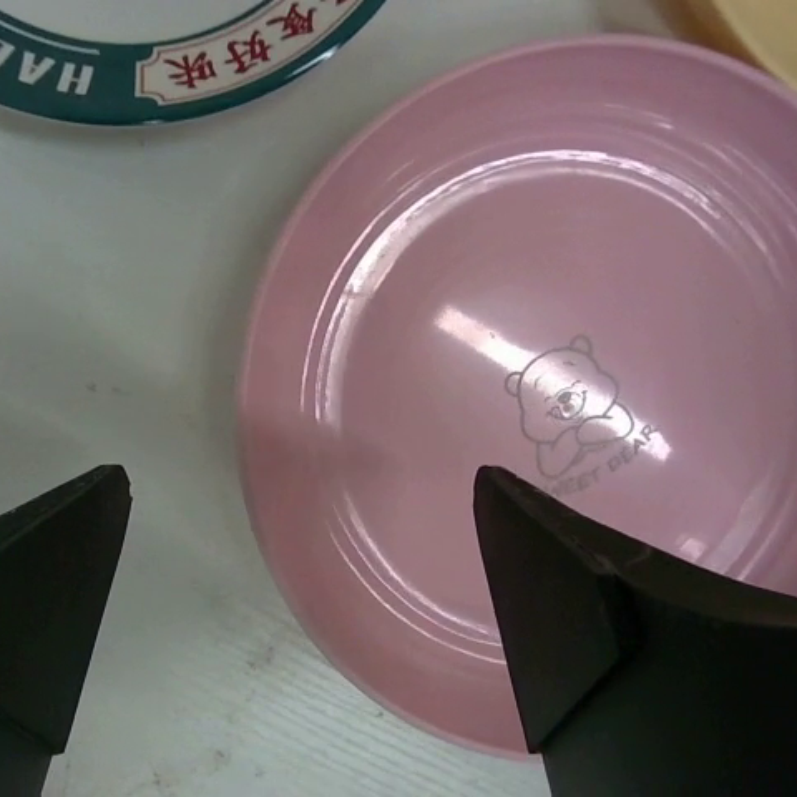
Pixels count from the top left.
Where should a text box go to avoid covering the pink plate seen at (575, 274), left or right? Format: JSON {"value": "left"}
Which side of the image centre is crowded by the green-rimmed plate seen at (55, 58), left or right? Format: JSON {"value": "left"}
